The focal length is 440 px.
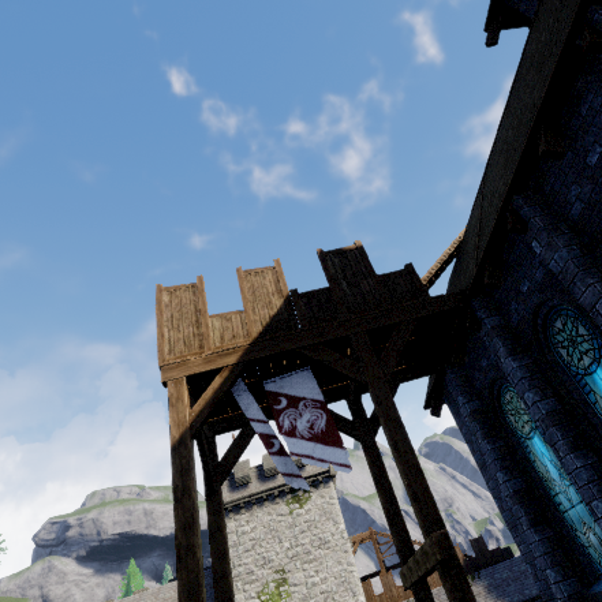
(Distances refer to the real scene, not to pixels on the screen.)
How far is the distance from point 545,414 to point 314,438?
4309 mm

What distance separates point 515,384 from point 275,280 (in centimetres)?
565

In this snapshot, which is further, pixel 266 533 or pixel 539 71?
pixel 266 533

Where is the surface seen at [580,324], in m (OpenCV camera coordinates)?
(4.71, 0.35, 7.14)

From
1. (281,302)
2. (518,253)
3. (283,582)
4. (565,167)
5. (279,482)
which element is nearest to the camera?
(565,167)

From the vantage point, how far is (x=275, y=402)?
9.58m

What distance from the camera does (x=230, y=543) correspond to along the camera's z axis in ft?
126

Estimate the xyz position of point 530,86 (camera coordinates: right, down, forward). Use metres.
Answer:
(4.02, -3.77, 7.06)

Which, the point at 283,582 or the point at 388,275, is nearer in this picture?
the point at 388,275

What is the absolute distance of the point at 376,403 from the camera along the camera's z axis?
28.0ft

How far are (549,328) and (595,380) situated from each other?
3.86ft

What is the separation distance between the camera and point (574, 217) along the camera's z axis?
21.4 feet

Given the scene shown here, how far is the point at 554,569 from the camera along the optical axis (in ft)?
30.4

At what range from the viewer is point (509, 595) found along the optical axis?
3467 cm

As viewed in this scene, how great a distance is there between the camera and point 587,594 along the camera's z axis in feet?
28.4

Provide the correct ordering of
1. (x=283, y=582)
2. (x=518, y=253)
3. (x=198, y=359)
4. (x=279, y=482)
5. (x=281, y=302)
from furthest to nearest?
(x=279, y=482) > (x=283, y=582) > (x=281, y=302) > (x=198, y=359) > (x=518, y=253)

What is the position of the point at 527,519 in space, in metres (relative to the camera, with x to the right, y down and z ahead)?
(4.97, 4.69, 9.80)

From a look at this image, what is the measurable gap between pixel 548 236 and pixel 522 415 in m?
4.78

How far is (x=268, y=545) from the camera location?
3813 cm

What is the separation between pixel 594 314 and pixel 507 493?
593 cm

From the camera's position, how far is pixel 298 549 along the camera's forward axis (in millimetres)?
37822

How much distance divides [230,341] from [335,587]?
34.2 metres

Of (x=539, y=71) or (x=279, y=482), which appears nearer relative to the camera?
(x=539, y=71)
